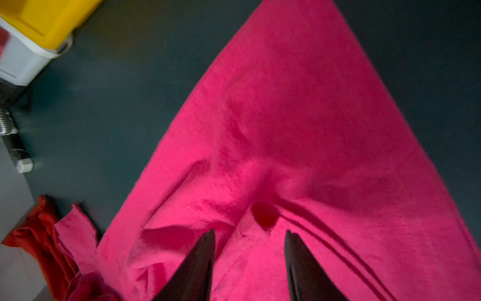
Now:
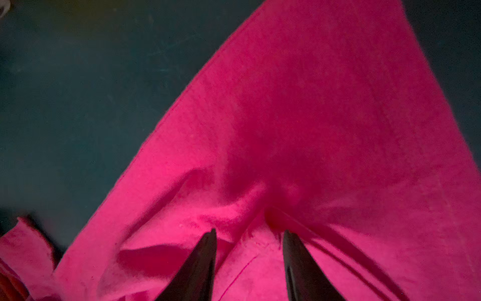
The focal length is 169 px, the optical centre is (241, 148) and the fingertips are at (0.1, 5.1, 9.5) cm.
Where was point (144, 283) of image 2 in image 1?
[160, 255]
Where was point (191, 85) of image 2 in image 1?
[193, 92]
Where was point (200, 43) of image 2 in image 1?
[200, 60]
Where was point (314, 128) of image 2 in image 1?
[285, 122]
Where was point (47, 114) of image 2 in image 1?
[94, 121]
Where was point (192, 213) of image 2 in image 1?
[197, 197]
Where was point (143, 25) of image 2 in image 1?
[160, 49]
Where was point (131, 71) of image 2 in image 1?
[152, 84]
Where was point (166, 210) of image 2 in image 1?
[177, 194]
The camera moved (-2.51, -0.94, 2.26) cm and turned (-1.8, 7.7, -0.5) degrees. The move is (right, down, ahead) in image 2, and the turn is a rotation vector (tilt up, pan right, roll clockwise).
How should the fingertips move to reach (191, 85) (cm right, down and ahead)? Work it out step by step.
Match in image 1: (193, 92)
Lens distortion: small
Corrected for the turn = (193, 92) rotated by (1.8, -7.7, 0.5) degrees = (167, 83)
Disparity in x = 167 - 191 = -24 px
Pixels from centre = 167 - 241 = -74 px
Depth = (focal length * move right - pixels from centre * move ahead) / disparity = (169 * (-2.51) - (-74) * 2.26) / (-24) = (-424.19 - (-167.24)) / (-24) = -256.95 / (-24) = 10.7 cm
Right of the camera ≈ -3.2 cm
Down from the camera ≈ -3.7 cm
From the fingertips = (right, down, depth) - fingertips = (-3.2, -3.7, 10.7) - (0.1, 5.1, 9.5) = (-3.3, -8.8, 1.2) cm
Between the fingers? no
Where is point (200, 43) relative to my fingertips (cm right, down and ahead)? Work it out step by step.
Match in image 1: (200, 60)
Lens distortion: small
Corrected for the turn = (200, 60) rotated by (1.8, -7.7, 0.5) degrees = (175, 49)
Disparity in x = 175 - 200 = -25 px
Pixels from centre = 175 - 241 = -66 px
Depth = (focal length * move right - pixels from centre * move ahead) / disparity = (169 * (-2.51) - (-66) * 2.26) / (-25) = (-424.19 - (-149.16)) / (-25) = -275.03 / (-25) = 11.0 cm
Right of the camera ≈ -2.7 cm
Down from the camera ≈ -6.4 cm
From the fingertips = (right, down, depth) - fingertips = (-2.7, -6.4, 11.0) - (0.1, 5.1, 9.5) = (-2.8, -11.5, 1.5) cm
Between the fingers? no
